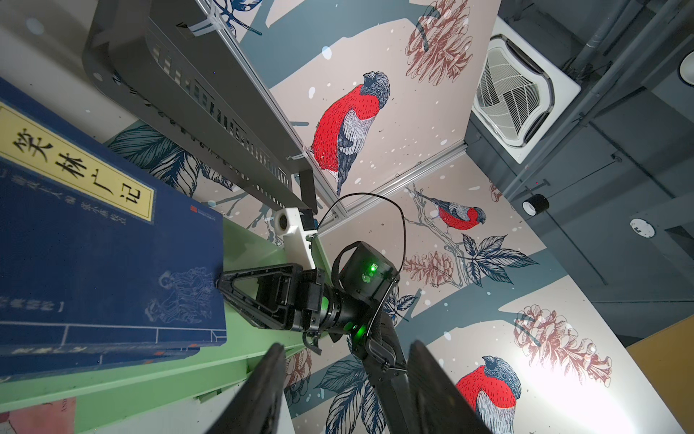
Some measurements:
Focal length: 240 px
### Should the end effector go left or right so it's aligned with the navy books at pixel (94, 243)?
Left.

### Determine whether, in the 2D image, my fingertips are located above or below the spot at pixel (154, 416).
Above.

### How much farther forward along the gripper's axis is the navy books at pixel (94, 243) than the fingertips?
About 6.3 cm.

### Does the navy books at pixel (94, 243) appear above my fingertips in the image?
Yes.

